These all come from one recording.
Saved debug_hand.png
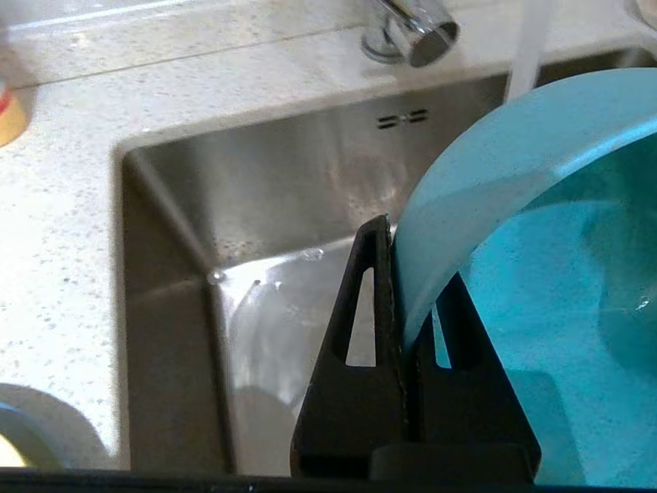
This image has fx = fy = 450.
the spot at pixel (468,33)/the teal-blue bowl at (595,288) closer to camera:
The teal-blue bowl at (595,288).
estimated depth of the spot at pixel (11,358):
28 cm.
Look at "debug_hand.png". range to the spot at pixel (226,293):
52 cm.
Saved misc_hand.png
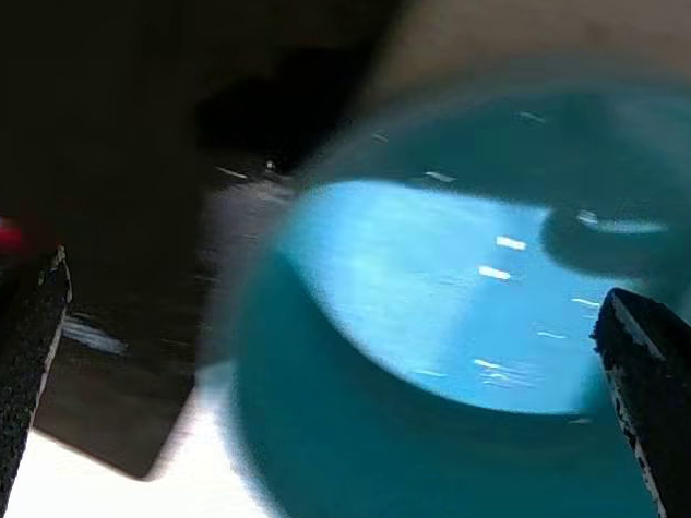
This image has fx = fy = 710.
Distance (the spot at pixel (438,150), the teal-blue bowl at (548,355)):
6 cm.
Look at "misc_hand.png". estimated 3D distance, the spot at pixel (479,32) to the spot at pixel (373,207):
4 cm.
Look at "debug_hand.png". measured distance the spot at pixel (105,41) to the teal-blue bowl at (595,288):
46 cm.
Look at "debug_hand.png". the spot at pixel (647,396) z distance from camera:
15 cm.
